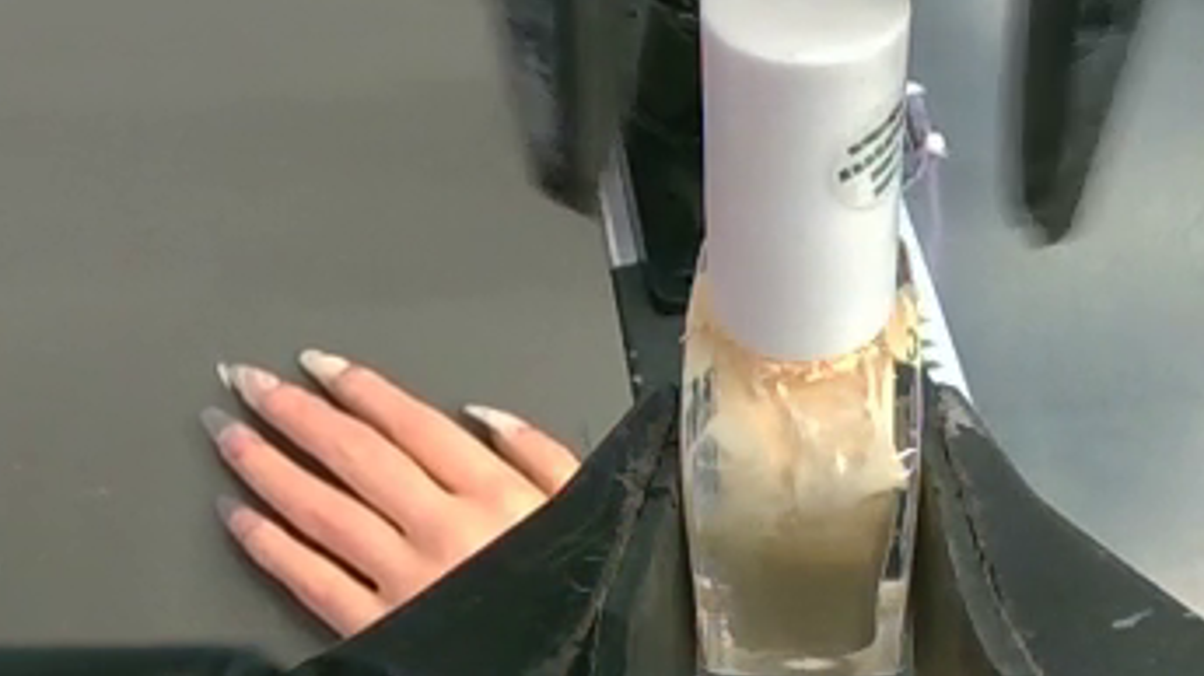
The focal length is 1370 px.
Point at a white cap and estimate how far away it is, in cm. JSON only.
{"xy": [803, 29], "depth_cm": 9.5}
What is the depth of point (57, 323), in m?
0.434
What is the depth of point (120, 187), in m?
0.471
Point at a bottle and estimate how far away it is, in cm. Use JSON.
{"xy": [803, 397], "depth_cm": 11.3}
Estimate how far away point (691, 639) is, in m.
0.124
